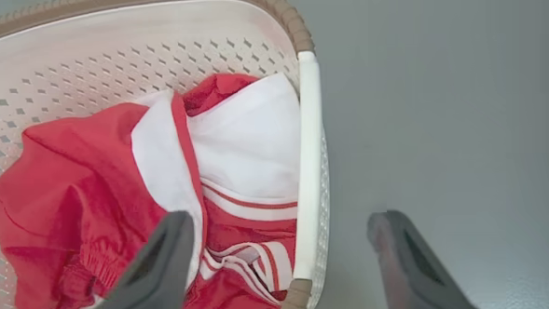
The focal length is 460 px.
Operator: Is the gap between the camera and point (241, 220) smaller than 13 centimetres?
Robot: no
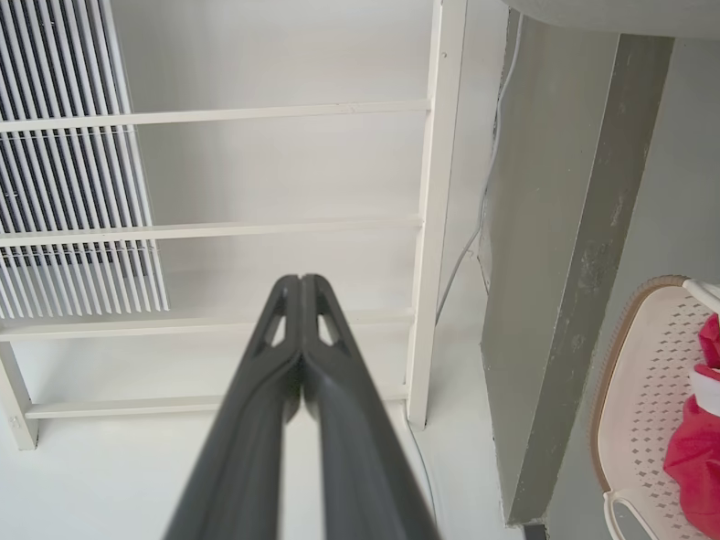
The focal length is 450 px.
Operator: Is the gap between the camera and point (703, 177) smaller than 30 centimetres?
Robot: no
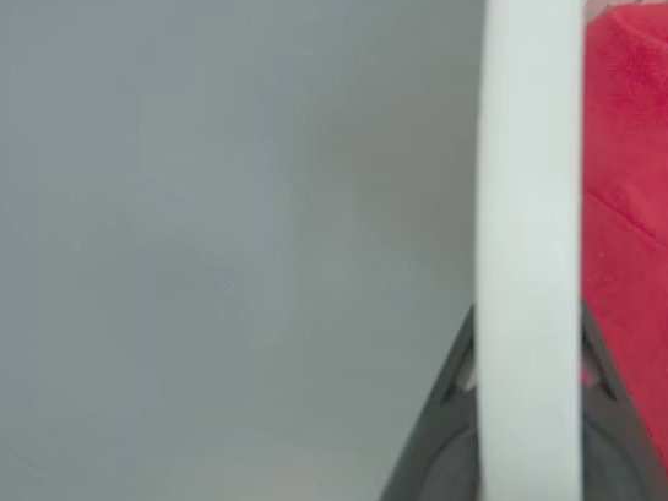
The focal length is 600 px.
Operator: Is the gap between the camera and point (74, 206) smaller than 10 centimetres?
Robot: no
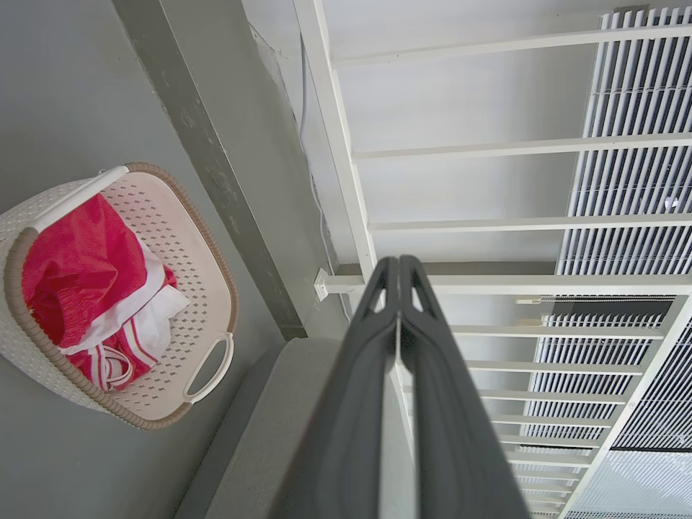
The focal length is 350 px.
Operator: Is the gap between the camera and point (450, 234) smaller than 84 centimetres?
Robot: no
